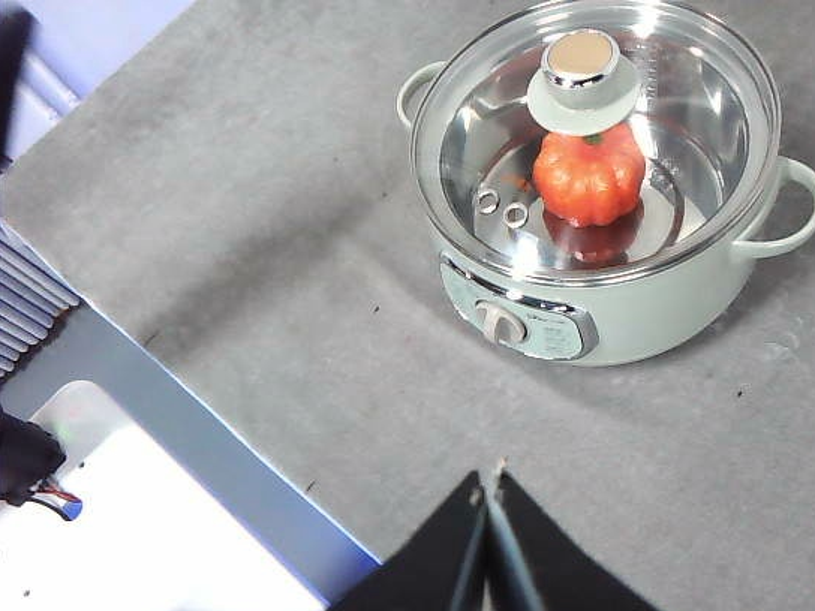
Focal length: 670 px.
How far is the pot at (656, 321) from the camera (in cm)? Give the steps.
Actual span ≈ 23.6 cm
Opposite edges: (439, 255), (776, 93)
Span in pixels = √((776 - 439)² + (255 - 93)²) = 374 px
Depth = focal length × actual span / span in pixels = 670 × 23.6 / 374 = 42.3 cm
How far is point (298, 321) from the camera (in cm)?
58.9
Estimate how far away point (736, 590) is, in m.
0.437
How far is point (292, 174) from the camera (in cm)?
66.4
